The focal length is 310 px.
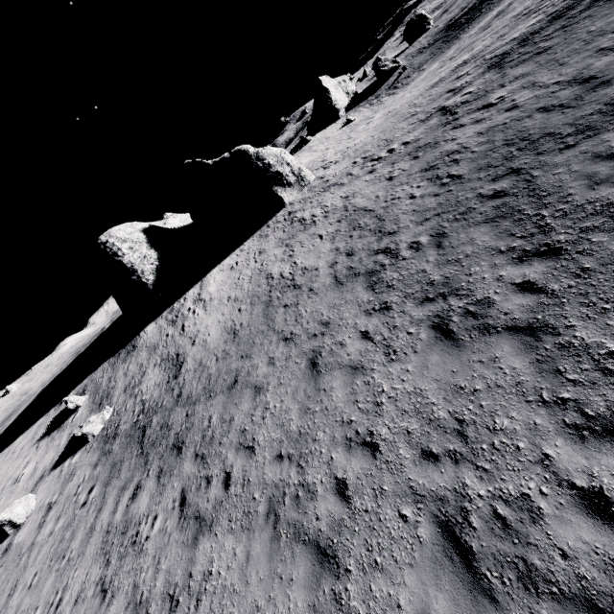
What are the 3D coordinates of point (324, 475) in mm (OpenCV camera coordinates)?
(400, 3794, 6918)

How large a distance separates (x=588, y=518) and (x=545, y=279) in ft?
14.3

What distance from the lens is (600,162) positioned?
24.5 ft

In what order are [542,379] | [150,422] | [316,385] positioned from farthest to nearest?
[150,422] > [316,385] > [542,379]

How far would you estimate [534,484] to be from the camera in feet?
14.6

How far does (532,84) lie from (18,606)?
27.2m

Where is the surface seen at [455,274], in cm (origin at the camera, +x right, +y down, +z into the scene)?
(401, -87, 831)

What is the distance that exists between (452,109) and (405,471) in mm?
18300

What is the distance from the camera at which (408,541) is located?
16.5ft

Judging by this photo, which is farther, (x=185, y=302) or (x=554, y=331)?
(x=185, y=302)

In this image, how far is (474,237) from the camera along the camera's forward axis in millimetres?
8758

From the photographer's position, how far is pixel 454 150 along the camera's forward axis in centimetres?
1317

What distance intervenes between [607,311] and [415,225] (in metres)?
6.87

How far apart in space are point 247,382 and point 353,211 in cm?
1020

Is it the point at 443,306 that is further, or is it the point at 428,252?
the point at 428,252

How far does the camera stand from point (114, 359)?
75.8 feet

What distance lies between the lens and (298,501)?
6.92 m

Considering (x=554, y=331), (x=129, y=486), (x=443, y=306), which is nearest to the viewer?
(x=554, y=331)

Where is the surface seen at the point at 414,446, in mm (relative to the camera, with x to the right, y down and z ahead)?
(2109, 2728, 6000)

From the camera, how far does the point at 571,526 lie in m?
3.94

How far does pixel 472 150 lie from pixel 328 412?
1148 cm

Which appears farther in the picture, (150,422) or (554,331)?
(150,422)

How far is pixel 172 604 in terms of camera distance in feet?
23.7
